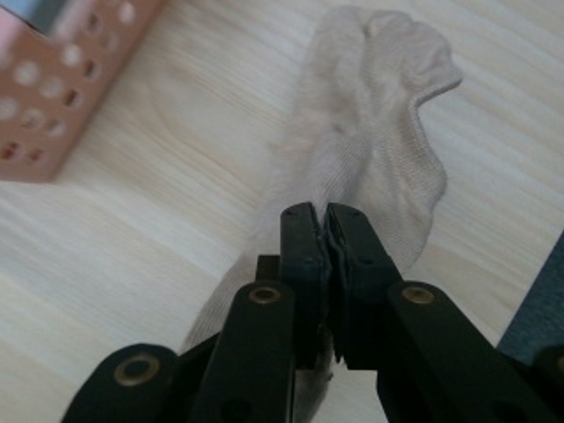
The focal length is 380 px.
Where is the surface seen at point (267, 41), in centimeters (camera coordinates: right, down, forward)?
(-0.7, -8.5, 19.1)

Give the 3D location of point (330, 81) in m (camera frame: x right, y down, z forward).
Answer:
(0.022, -0.059, 0.174)

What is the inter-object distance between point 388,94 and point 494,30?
8.1 cm

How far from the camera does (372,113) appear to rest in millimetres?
157

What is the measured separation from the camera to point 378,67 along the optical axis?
0.164m

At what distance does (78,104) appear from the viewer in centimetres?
17.3

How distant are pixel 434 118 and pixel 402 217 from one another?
0.228ft

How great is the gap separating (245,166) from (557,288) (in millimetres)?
965

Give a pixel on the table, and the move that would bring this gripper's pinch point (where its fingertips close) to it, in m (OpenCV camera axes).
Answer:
(46,291), offset (-0.126, 0.033, 0.076)

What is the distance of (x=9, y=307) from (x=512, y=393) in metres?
0.216

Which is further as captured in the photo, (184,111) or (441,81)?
(184,111)

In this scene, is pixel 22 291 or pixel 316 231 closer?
pixel 316 231

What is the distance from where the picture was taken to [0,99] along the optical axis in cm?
13.0

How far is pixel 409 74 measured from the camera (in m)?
0.157

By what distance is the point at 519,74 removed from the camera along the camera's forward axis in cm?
18.8

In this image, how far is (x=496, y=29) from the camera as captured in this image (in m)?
0.189

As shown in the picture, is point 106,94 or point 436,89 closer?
point 436,89

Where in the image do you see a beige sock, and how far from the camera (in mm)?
[372, 133], 152 mm

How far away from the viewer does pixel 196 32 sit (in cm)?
19.2
